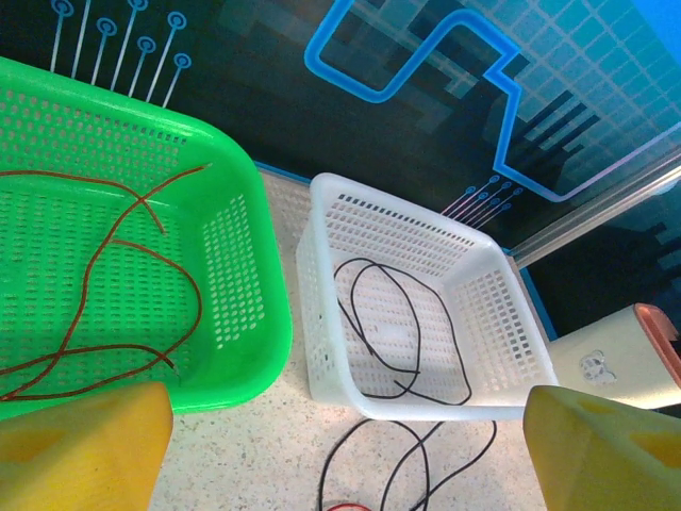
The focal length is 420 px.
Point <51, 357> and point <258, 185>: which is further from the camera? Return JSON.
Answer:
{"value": "point <258, 185>"}
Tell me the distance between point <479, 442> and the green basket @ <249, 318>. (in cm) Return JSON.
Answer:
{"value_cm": 36.9}
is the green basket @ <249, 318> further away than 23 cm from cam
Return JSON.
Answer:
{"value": true}
